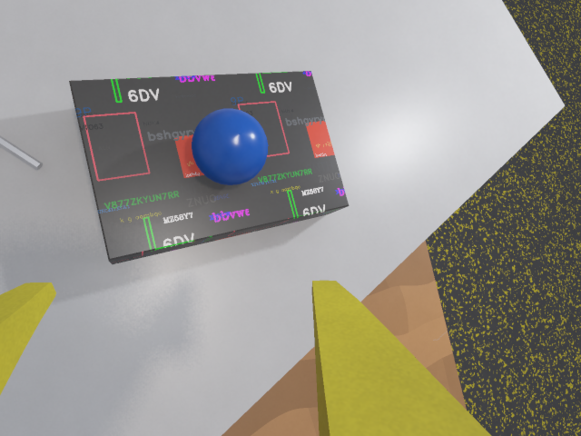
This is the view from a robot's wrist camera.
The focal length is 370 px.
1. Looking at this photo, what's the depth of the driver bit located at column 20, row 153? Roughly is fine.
The camera is separated from the driver bit located at column 20, row 153 by 20 cm.
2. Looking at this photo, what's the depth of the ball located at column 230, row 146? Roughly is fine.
The camera is separated from the ball located at column 230, row 146 by 18 cm.
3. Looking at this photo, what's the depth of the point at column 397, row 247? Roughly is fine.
The camera is separated from the point at column 397, row 247 by 29 cm.
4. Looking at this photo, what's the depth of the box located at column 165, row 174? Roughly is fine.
The camera is separated from the box located at column 165, row 174 by 20 cm.
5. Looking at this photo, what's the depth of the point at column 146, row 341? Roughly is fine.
The camera is separated from the point at column 146, row 341 by 21 cm.
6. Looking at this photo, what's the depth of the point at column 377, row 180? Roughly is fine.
The camera is separated from the point at column 377, row 180 by 29 cm.
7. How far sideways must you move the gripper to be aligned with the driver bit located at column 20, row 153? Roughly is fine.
Compared with the fingertips, the driver bit located at column 20, row 153 sits off to the side by 12 cm left.
